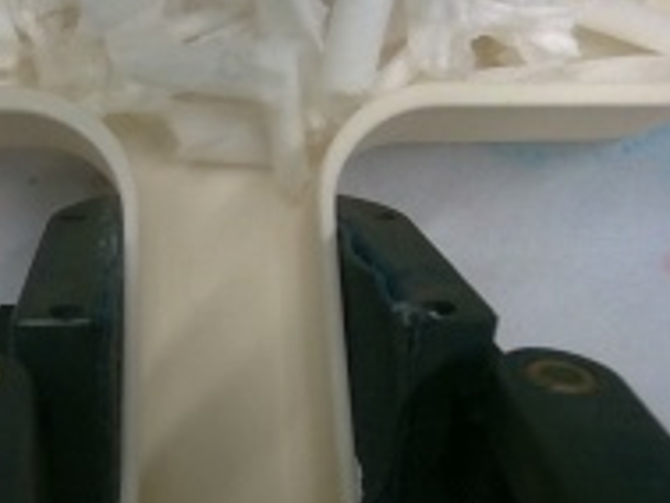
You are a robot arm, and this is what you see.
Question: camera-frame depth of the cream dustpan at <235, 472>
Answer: about 4 inches

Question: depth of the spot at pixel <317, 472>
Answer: about 4 inches

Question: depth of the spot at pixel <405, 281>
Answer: about 3 inches

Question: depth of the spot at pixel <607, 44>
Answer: about 5 inches

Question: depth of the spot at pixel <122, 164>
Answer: about 3 inches

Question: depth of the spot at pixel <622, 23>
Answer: about 5 inches

